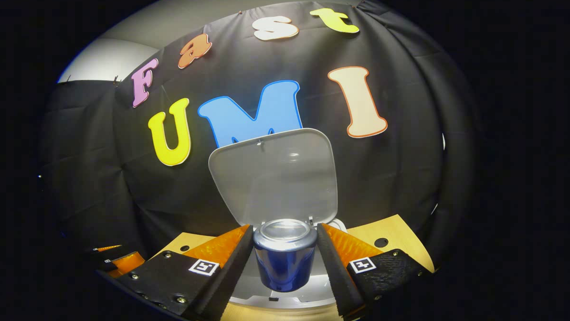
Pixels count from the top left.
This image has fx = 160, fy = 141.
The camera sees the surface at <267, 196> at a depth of 24.1 centimetres.
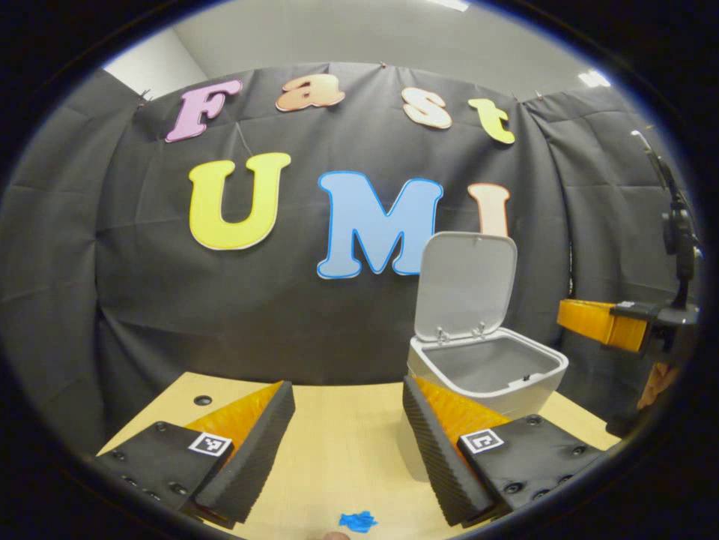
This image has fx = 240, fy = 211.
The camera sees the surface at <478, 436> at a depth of 6.2 centimetres.
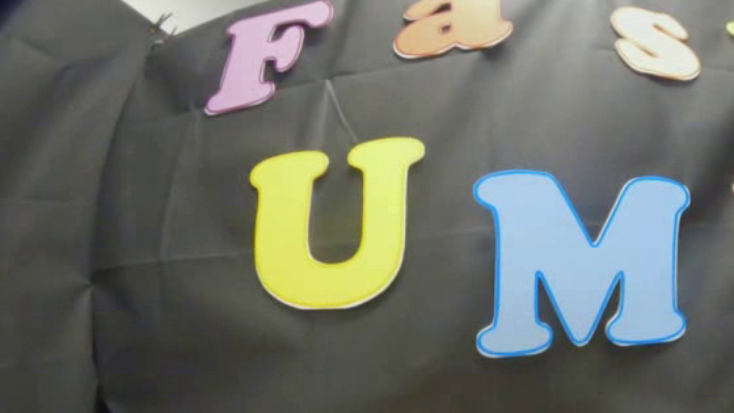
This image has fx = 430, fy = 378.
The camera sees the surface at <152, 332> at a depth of 69.2 centimetres.
